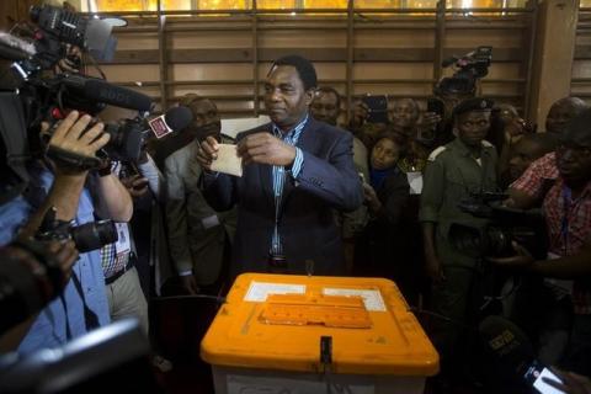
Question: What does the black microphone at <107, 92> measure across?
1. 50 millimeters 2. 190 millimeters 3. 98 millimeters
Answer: 1.

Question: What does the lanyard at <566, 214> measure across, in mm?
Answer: 21 millimeters

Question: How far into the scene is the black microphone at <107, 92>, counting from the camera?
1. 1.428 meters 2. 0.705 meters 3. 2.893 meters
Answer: 1.

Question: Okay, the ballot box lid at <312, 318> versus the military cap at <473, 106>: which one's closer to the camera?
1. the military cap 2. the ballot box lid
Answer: 2.

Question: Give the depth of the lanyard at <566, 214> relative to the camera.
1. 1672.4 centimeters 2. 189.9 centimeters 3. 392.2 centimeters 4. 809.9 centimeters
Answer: 2.

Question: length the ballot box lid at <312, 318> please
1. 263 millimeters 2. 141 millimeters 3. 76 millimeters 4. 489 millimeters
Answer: 4.

